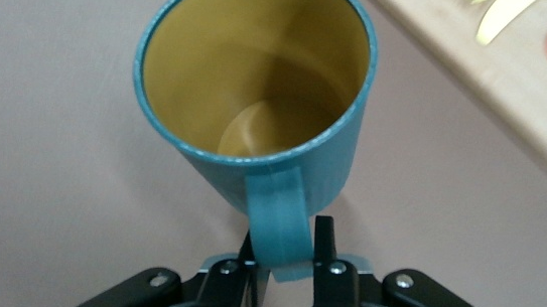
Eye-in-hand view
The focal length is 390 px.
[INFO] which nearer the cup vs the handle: The handle
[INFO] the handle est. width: 0.02 m
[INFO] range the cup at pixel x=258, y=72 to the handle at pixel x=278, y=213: 0.10 m
